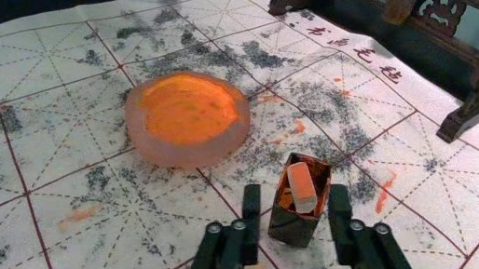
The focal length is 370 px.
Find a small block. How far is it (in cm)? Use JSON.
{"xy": [304, 187], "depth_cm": 19.3}
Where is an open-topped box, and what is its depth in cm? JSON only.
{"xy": [292, 228], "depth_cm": 20.5}
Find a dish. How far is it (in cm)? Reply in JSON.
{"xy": [183, 155], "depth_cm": 25.3}
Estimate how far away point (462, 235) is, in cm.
23.7
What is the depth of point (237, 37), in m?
0.408
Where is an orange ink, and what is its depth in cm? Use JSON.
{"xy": [192, 105], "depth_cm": 29.2}
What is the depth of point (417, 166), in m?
0.281
